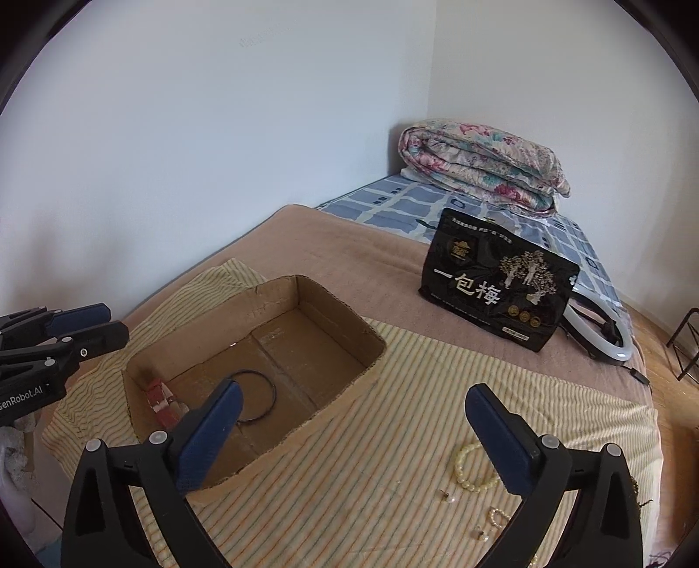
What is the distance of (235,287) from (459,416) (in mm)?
374

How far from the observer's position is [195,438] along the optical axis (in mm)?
67

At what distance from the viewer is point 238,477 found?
6.67 inches

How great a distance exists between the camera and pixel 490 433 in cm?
7.9

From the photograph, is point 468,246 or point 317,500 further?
point 468,246

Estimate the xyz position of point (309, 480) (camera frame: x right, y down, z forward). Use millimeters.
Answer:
(-40, 169, 215)

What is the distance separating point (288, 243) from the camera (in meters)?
0.533

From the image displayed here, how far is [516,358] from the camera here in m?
0.345

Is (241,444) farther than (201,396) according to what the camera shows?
No

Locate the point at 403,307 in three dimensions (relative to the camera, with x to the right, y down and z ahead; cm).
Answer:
(8.1, 0.6, 41.3)

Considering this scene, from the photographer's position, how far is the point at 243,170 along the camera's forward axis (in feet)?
1.576

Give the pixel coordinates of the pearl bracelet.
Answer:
(471, 469)

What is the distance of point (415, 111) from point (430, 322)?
1238 millimetres

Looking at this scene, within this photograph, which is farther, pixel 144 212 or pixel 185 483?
pixel 144 212

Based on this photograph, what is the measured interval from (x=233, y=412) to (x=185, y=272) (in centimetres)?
46.6

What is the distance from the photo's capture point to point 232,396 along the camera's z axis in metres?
0.097

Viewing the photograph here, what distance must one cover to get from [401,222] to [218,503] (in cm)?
69.8

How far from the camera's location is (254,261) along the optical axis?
1.558 feet
